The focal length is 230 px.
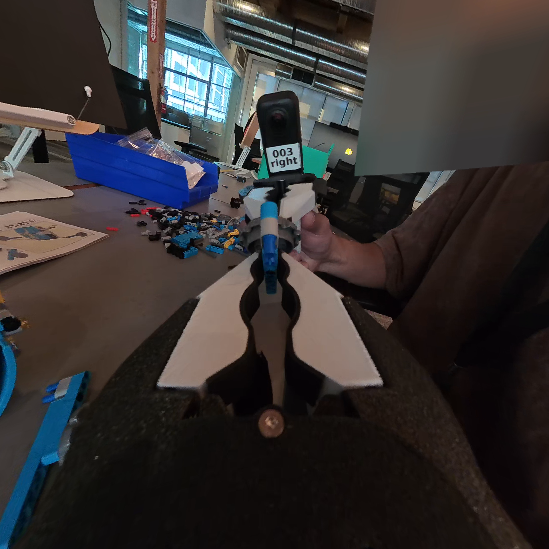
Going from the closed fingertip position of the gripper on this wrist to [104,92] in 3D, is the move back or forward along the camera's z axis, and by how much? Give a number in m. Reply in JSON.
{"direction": "forward", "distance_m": 0.298}

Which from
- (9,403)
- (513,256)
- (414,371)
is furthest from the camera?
(513,256)

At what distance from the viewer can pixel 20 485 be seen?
117 millimetres

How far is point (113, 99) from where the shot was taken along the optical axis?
46.9 centimetres

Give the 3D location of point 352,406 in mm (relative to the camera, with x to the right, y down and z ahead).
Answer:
(20, 34, 60)

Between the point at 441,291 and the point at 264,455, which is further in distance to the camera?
the point at 441,291

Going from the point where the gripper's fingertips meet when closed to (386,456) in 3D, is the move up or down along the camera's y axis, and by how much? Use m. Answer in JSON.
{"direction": "down", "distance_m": 0.051}

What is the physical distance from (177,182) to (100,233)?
9.01 inches

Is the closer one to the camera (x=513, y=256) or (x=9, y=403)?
(x=9, y=403)

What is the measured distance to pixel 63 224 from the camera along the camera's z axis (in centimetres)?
35.4

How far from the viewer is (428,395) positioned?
61 millimetres

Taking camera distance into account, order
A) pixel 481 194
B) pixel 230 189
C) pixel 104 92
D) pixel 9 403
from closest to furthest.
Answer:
pixel 9 403 → pixel 481 194 → pixel 104 92 → pixel 230 189

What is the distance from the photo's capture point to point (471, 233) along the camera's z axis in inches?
10.59

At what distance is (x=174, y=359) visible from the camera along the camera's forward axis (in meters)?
0.070

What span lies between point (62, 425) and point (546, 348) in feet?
1.130

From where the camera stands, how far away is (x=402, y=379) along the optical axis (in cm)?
6.5

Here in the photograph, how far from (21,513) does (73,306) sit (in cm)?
16.8

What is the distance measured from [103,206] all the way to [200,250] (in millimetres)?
231

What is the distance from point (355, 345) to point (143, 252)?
0.364 meters

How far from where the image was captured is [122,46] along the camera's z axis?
4.226 m

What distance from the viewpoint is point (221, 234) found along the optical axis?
1.599 feet

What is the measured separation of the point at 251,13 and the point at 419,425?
636.3cm

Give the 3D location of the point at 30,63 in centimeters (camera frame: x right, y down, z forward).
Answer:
(-36.4, -31.5, 34.4)

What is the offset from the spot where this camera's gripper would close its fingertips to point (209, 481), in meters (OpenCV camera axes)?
(-0.012, 0.053, -0.110)

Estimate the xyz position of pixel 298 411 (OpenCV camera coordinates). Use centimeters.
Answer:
(1.9, 11.1, 18.7)

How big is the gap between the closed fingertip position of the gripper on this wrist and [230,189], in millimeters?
883

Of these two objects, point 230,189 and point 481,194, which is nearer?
point 481,194
